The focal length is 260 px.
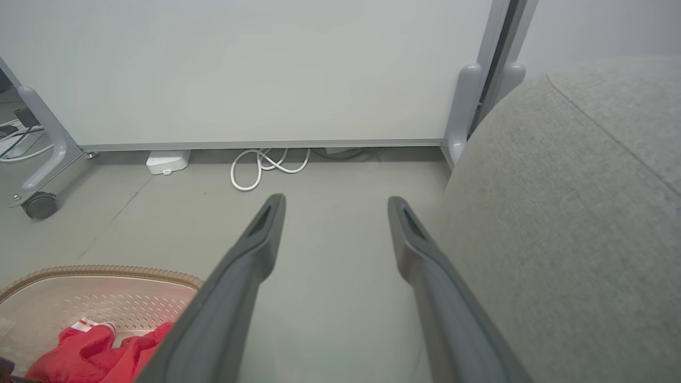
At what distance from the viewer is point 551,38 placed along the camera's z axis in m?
0.43

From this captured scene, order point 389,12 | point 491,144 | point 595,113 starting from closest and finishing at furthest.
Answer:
point 595,113 < point 491,144 < point 389,12

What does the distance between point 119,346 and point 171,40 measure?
50.4cm

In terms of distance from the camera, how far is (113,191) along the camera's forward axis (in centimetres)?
63.2

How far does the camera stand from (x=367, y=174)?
0.63 metres

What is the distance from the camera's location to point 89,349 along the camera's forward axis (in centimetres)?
28.9

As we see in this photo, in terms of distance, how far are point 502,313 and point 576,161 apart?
10.9 centimetres

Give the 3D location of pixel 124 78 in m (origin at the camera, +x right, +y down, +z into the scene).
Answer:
(-0.439, -0.230, 0.522)

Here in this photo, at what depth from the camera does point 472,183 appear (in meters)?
0.24

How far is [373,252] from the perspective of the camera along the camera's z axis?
1.560 feet

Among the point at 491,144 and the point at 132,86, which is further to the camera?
the point at 132,86

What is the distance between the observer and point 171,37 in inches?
18.26

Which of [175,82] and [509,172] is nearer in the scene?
[509,172]

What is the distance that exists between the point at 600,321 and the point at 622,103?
129mm

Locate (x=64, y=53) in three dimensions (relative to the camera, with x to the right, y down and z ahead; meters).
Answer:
(-0.547, -0.274, 0.489)

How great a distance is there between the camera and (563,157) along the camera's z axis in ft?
0.51

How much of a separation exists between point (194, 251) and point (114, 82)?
39.6 cm

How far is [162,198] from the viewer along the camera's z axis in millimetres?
606

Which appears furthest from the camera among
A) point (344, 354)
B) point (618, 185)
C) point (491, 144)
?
point (344, 354)

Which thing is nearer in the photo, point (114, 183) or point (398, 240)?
point (398, 240)

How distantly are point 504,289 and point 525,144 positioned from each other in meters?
0.10

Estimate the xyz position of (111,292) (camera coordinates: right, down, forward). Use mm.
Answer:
(-282, 128, 316)

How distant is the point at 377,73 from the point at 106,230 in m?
0.65
